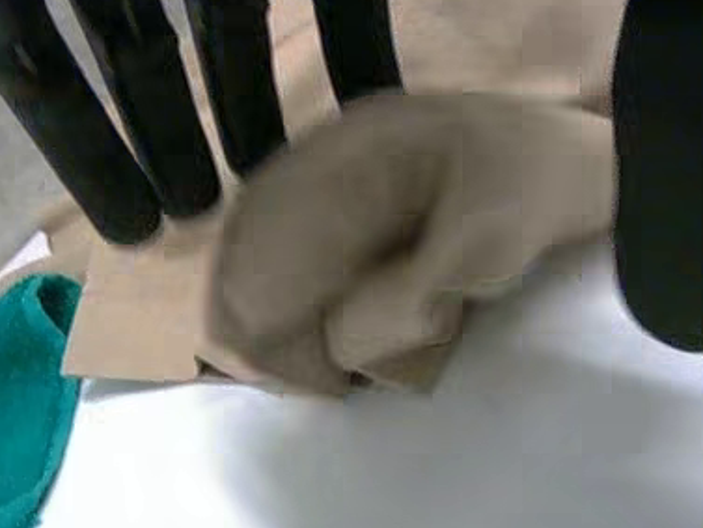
How far does the surface at (517, 323) lie from the point of view of this shot?
(A) 7.2 inches
(B) 12.7 inches
(A) 7.2 inches
At what distance from the camera does the surface at (627, 508) appear?
(A) 10.4 inches
(B) 20.0 inches
(C) 5.4 inches
(C) 5.4 inches
i need the depth for the surface at (330, 437)
(A) 7.7 inches
(B) 3.8 inches
(A) 7.7 inches
how far apart the surface at (547, 308) and the surface at (47, 450)
(A) 7.8 inches
(B) 12.7 inches
(A) 7.8 inches
